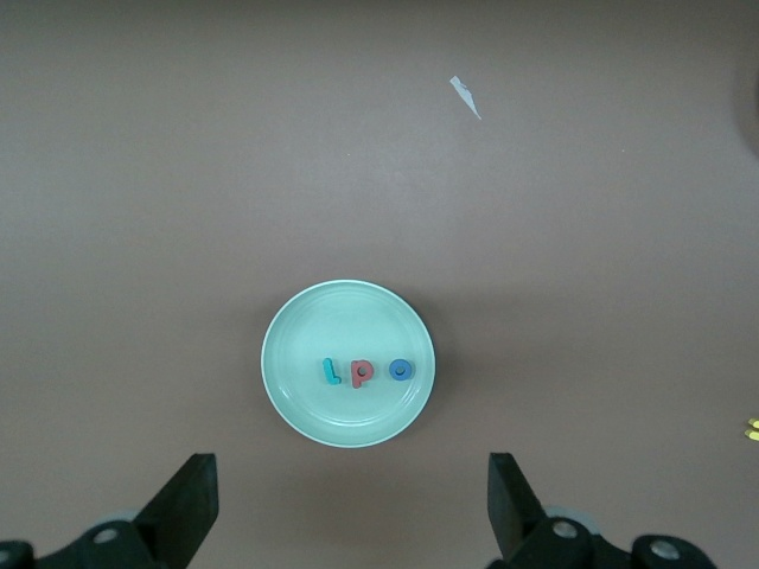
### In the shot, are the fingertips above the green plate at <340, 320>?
no

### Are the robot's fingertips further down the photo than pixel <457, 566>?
no

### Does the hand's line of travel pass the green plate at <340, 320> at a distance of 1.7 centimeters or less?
no

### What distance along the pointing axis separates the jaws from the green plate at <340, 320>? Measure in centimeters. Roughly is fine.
37 centimeters

